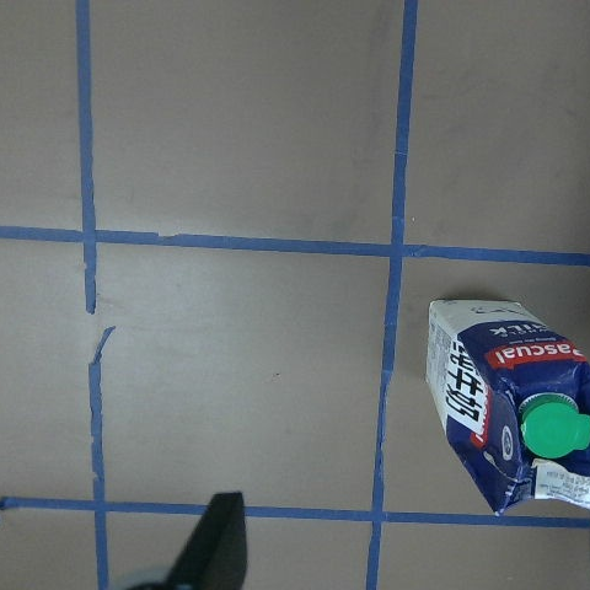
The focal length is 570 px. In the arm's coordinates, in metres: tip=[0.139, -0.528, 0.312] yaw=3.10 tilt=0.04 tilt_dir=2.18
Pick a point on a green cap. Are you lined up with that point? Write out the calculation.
Green cap: at (557, 430)
Going straight down, the gripper lands at: (378, 310)
Gap right in the picture ≈ 0.084 m
Gap up in the picture ≈ -0.032 m
Picture right, in the arm's axes = (cos(yaw), sin(yaw)) = (cos(3.10), sin(3.10)) = (-0.999, 0.042)
Picture up, in the arm's axes = (-sin(yaw), cos(yaw)) = (-0.042, -0.999)
Move = gap right · picture right + gap up · picture up = 0.084 · (-0.999, 0.042) + (-0.032) · (-0.042, -0.999) = (-0.083, 0.035) m
Goal = tip + move = (0.139, -0.528) + (-0.083, 0.035) = (0.056, -0.493) m
Length of the move = √((-0.083)² + 0.035²) = 0.090 m
Lined up (within 0.02 m)? 0.090 ≥ 0.02, so no
